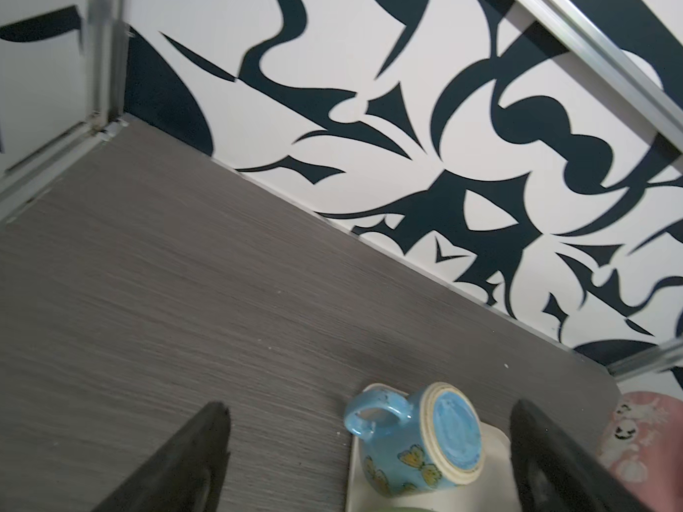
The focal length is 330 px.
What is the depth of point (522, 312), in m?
0.744
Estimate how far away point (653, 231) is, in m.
0.588
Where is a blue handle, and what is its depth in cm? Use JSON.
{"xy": [375, 398], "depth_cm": 33.1}
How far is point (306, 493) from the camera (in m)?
0.333
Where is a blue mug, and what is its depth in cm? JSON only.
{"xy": [421, 439], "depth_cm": 31.1}
